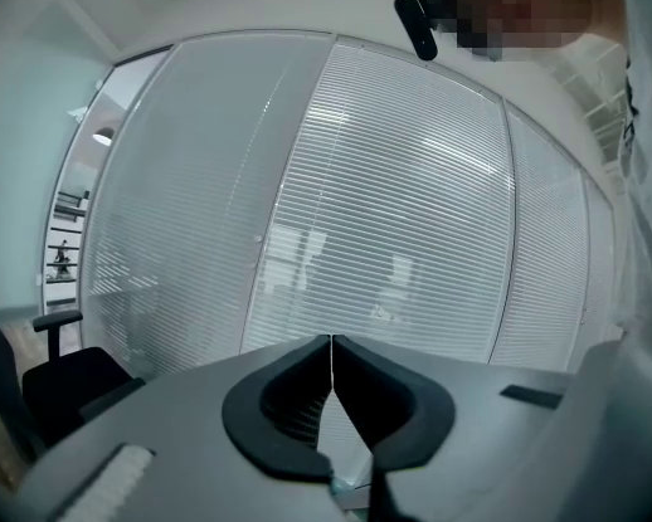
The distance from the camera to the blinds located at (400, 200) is 655 millimeters.
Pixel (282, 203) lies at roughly 645 millimeters from the camera.
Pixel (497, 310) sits 669 millimeters from the camera.
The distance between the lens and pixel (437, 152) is 658 millimeters.
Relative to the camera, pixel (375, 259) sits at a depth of 653 millimeters.
